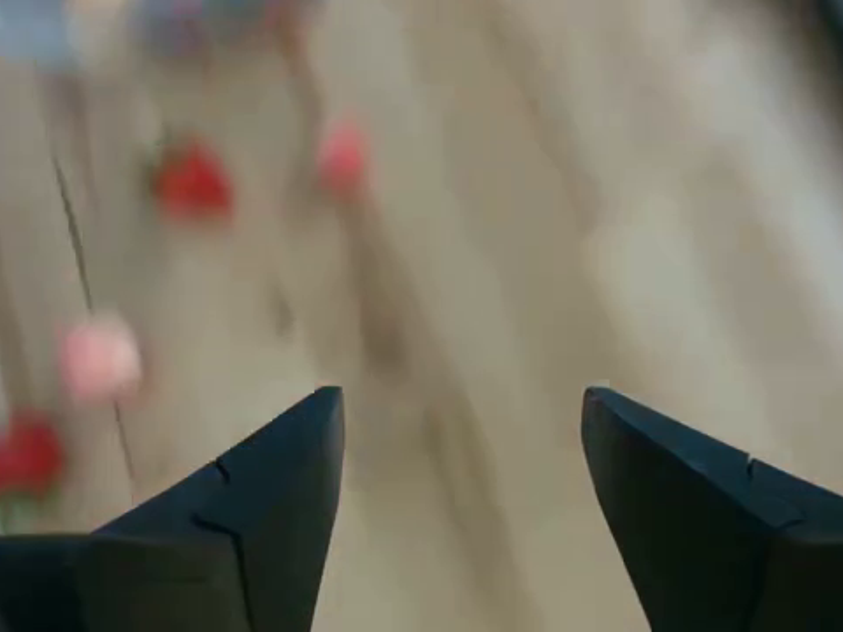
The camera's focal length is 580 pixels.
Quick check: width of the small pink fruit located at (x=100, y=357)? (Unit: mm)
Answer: Maybe 36 millimeters.
